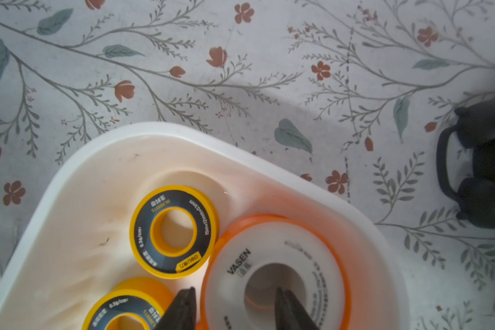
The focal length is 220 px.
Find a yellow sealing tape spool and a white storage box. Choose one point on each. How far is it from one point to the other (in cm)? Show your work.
Yellow sealing tape spool: at (169, 262), depth ~ 13.5 cm
White storage box: at (73, 257), depth ~ 11.4 cm
Gap in the image plane ~ 4.6 cm
Depth gap = 13.5 - 11.4 = 2.1 cm
Straight-line distance = sqrt(gap in the image plane**2 + depth gap**2) = sqrt(4.6**2 + 2.1**2) = 5.1 cm
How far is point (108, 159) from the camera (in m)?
0.10
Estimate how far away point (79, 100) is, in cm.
16.3
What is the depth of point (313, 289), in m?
0.10
